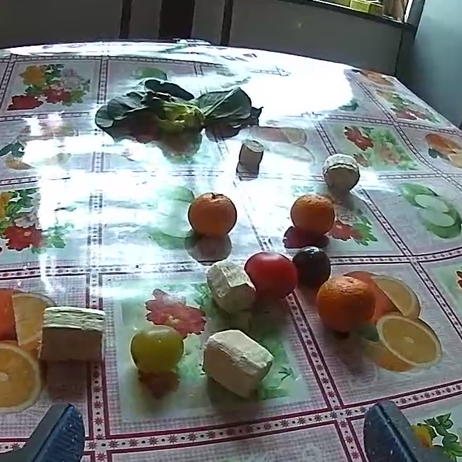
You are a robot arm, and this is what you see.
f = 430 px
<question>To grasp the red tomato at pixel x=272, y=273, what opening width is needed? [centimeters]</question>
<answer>3 centimeters</answer>
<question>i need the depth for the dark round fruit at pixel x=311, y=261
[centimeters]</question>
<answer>28 centimeters</answer>
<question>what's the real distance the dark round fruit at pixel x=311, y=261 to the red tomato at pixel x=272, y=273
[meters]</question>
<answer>0.04 meters</answer>
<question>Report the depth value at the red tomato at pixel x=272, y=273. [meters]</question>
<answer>0.26 meters</answer>
